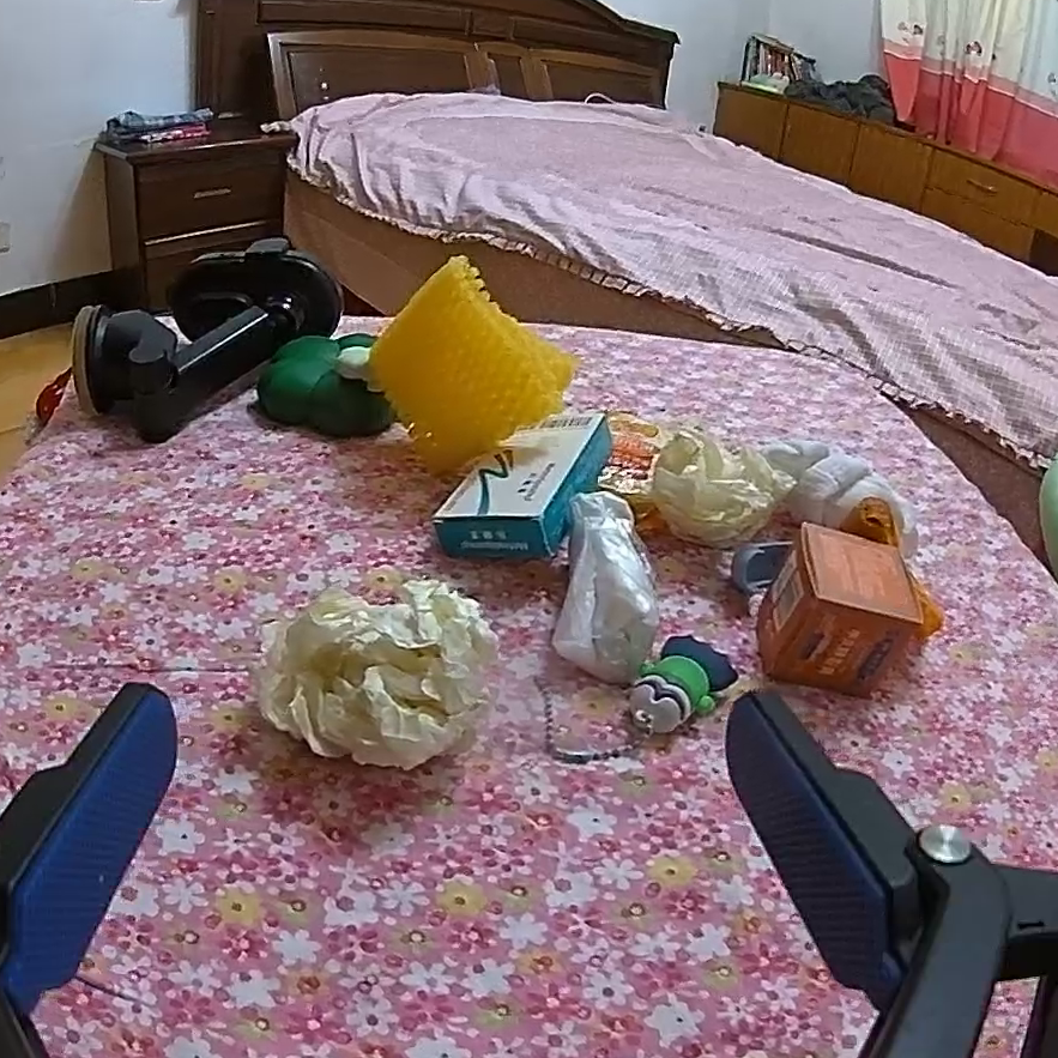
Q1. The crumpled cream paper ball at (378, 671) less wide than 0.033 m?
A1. No.

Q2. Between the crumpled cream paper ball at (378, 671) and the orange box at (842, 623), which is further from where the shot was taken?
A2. The orange box.

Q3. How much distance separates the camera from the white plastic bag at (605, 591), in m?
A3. 0.253 m.

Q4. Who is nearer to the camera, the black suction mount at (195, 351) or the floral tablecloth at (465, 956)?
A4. The floral tablecloth.

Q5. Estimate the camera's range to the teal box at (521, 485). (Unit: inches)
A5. 11.8 in.

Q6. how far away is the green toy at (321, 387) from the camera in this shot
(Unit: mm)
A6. 377 mm.

